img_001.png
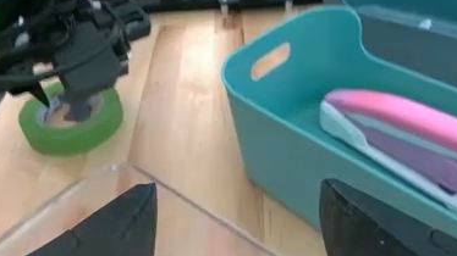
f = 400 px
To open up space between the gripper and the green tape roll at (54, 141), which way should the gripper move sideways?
Right
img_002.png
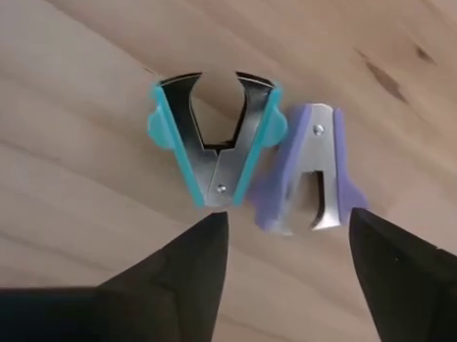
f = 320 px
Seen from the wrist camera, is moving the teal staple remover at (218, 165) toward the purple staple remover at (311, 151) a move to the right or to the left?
Right
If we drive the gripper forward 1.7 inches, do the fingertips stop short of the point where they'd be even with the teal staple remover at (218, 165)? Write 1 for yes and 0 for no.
0
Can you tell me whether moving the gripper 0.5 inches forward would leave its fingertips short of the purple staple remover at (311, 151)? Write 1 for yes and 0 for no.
1
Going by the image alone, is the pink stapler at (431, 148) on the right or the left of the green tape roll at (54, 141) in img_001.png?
Right
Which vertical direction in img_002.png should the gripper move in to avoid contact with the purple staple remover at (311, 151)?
Down
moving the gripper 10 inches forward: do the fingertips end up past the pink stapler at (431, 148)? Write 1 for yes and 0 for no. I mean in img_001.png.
1
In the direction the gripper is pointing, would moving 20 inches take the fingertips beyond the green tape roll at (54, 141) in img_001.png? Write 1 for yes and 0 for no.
1
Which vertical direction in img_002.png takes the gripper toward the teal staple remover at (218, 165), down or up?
Up
